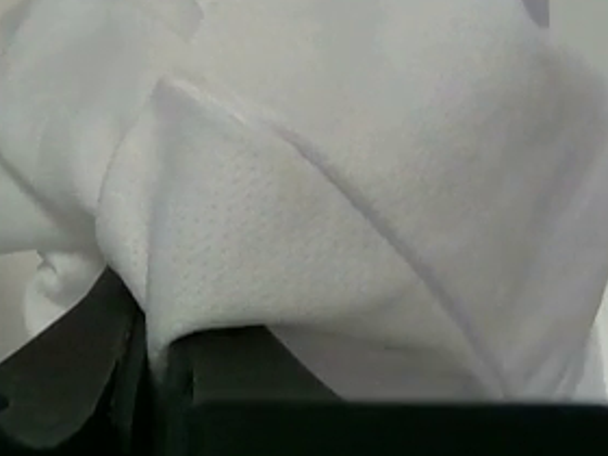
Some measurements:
> Quick one: depth of the spot at pixel (596,257)? No need to be exact.
15 cm
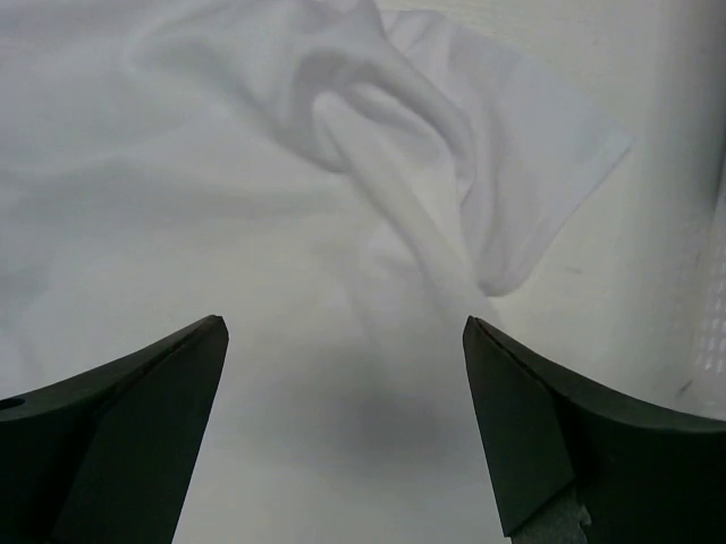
> Quick one: depth of the spot at pixel (117,92)? No need to be exact.
30 cm
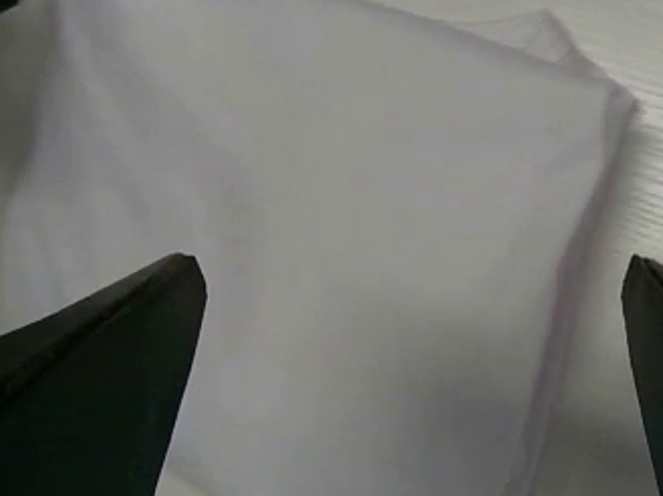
> Quick one: depth of the spot at pixel (482,414)? No need to be exact.
29 cm
